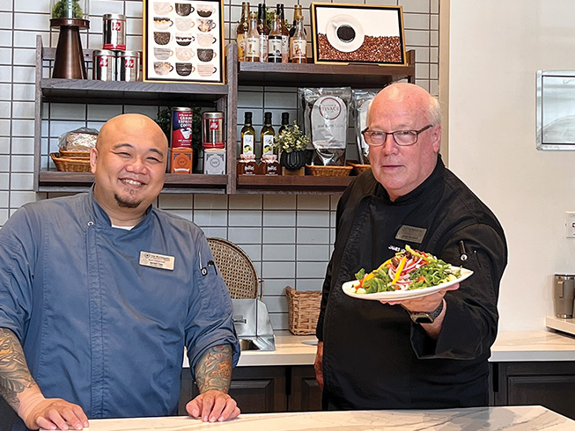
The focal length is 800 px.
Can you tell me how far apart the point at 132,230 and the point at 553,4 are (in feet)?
7.40

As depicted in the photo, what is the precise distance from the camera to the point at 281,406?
2.96 m

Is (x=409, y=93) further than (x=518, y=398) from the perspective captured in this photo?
No

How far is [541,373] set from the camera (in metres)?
2.98

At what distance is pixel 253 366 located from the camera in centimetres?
292

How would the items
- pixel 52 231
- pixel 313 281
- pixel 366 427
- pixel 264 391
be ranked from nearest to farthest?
pixel 366 427 < pixel 52 231 < pixel 264 391 < pixel 313 281

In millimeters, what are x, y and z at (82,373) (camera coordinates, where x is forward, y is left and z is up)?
(1982, 504, -389)

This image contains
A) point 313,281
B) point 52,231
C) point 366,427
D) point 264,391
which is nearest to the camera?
point 366,427

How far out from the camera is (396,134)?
2.08m

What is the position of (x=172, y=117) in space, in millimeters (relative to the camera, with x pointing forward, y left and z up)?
(3175, 455, 388)

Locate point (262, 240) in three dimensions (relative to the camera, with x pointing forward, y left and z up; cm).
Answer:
(352, 11, -11)

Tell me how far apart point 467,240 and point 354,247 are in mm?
372

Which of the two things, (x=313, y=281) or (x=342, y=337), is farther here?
(x=313, y=281)

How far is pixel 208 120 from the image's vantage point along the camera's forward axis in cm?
315

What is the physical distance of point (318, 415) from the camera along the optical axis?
1839mm

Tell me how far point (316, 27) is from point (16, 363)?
1.90 m

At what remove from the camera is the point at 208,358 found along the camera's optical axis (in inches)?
82.5

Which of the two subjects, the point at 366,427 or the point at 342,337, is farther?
the point at 342,337

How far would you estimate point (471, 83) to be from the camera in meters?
3.38

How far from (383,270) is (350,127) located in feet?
6.22

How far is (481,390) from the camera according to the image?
2.07 m

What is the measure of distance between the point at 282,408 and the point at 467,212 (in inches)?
50.1

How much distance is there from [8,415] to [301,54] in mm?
1730
